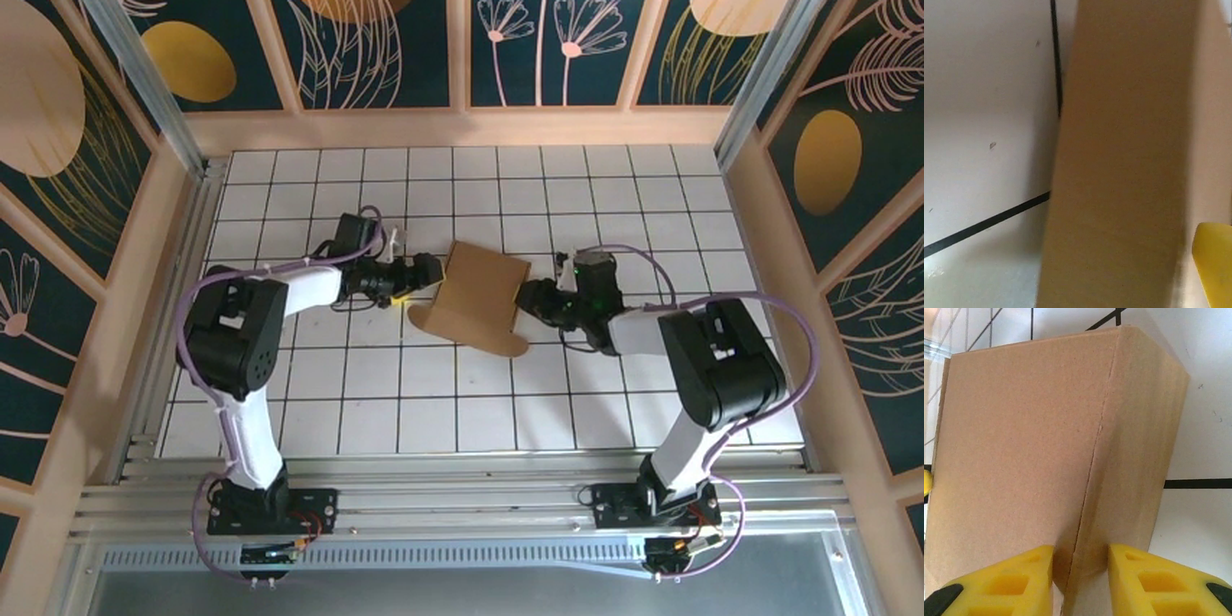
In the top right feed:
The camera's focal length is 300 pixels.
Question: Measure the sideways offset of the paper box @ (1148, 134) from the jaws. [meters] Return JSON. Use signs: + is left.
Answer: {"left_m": -0.030}

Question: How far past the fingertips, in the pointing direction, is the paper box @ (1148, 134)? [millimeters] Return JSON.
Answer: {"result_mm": 15}

